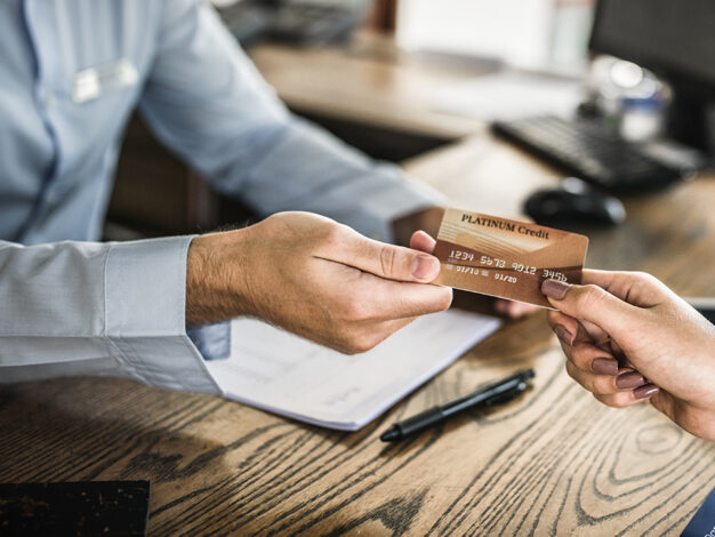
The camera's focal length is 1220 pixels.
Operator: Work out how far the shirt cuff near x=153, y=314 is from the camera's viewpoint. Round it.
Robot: 83 cm
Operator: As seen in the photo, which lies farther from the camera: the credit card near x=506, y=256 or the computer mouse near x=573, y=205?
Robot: the computer mouse
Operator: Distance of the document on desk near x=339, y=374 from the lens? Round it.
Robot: 89 cm
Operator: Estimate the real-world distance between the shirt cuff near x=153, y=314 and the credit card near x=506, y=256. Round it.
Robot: 24 cm
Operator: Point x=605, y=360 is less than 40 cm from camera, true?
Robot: no
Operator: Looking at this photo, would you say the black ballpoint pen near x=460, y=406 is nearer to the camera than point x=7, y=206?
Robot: yes
